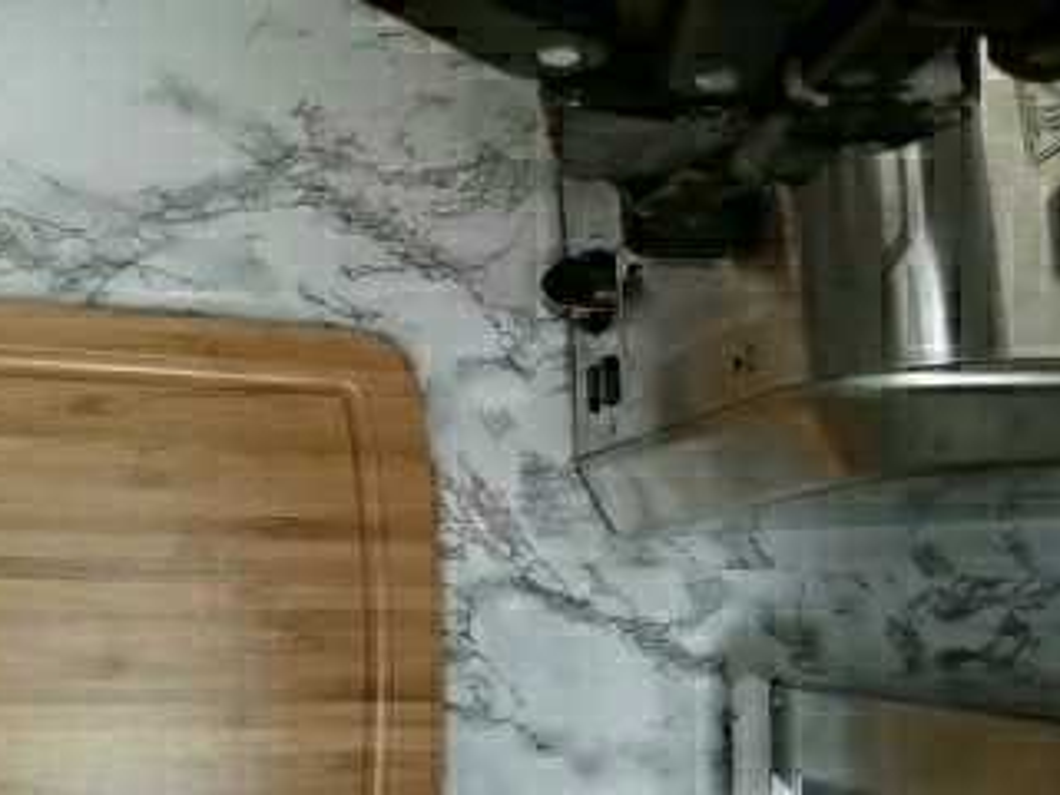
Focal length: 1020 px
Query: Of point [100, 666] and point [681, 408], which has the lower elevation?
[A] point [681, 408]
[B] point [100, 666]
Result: B
